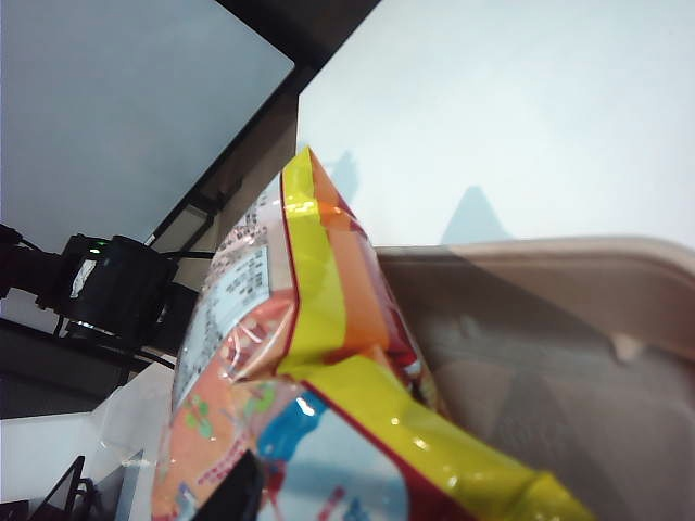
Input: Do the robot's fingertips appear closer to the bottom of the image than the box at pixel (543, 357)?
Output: yes
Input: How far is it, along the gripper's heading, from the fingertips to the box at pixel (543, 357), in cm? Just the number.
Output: 8.8
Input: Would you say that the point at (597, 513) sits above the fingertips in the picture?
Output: no
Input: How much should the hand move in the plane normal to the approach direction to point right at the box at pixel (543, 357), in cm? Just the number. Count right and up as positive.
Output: +8.3, -5.5
